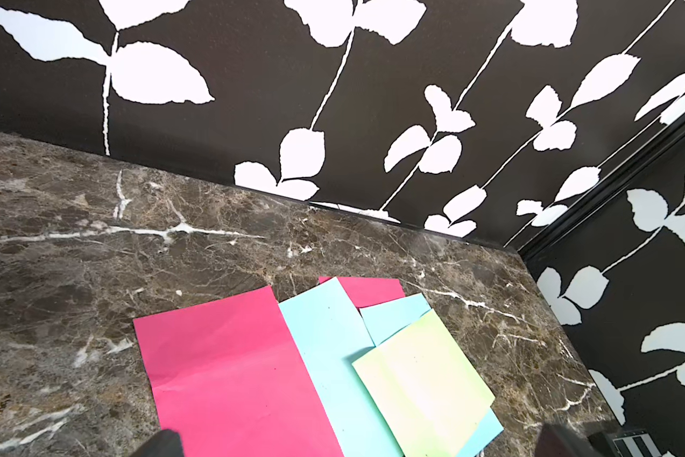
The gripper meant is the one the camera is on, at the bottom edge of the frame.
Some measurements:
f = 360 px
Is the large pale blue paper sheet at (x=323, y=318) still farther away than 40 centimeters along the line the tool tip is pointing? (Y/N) N
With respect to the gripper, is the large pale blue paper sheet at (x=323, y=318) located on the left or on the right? left
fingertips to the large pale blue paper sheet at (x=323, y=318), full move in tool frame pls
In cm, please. left 4.1 centimeters; down 20.8 centimeters; forward 30.5 centimeters
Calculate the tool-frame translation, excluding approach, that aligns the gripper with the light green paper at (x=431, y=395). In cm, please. right 10.0 centimeters; down 30.1 centimeters
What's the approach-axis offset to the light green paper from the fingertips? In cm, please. roughly 27.3 centimeters
